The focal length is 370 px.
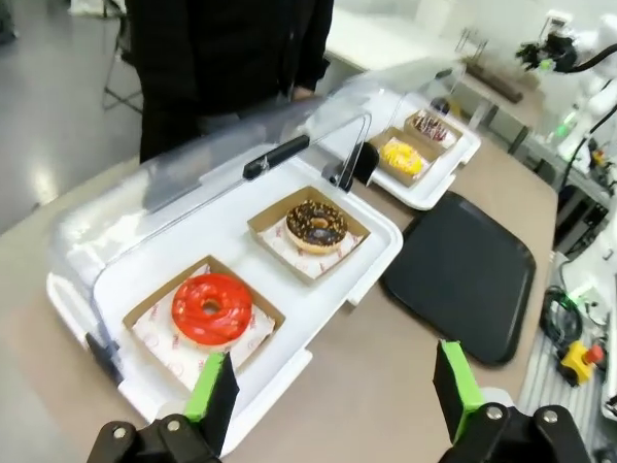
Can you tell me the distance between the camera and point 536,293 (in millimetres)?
616

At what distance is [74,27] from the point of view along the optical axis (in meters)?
2.68

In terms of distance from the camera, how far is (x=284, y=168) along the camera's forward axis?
65.4 cm

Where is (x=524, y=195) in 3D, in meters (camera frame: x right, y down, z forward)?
(0.570, -0.103, 0.869)

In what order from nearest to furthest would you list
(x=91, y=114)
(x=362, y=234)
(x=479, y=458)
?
(x=479, y=458), (x=362, y=234), (x=91, y=114)

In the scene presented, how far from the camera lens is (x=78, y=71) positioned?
83.49 inches

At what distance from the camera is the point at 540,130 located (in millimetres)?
1369

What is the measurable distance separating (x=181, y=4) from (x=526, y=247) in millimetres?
771

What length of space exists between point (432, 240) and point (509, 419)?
0.58 metres

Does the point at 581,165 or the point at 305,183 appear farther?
the point at 581,165

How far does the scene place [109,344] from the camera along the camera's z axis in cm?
32.4

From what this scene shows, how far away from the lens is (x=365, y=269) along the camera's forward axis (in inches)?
21.46

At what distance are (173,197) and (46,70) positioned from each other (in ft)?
8.98

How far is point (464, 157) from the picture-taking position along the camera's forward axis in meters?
0.84

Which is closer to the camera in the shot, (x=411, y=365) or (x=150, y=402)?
(x=150, y=402)

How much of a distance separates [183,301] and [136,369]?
0.10 m

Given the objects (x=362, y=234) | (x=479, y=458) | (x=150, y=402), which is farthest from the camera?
(x=362, y=234)

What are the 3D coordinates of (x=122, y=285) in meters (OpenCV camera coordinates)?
(-0.240, 0.066, 0.434)

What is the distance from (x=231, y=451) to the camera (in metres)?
0.33

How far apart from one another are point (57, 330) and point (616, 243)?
3.627ft

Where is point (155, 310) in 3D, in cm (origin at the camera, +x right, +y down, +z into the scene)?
(-18.6, 9.3, 41.5)

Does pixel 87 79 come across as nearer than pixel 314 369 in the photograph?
No

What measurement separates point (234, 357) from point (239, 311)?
0.05 metres
